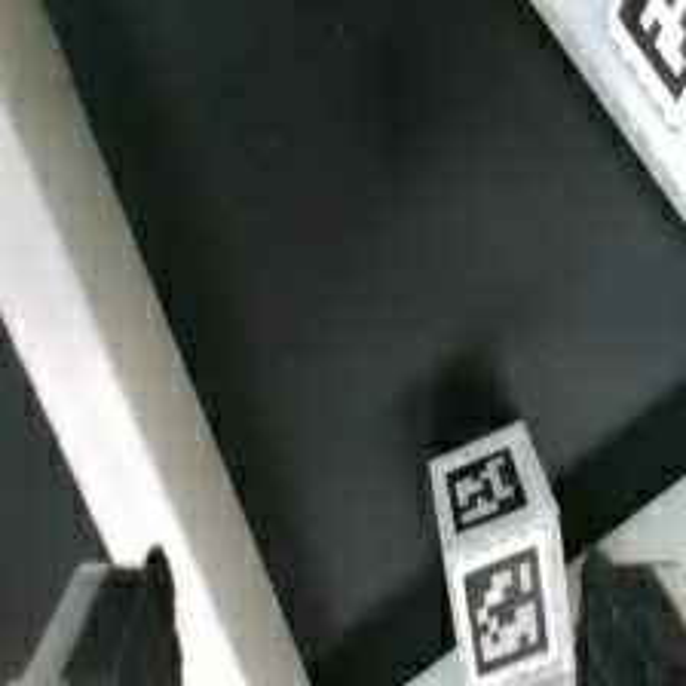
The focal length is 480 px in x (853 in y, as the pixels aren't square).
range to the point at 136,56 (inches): 5.4
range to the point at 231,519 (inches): 6.1
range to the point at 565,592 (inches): 5.2
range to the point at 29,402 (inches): 6.2
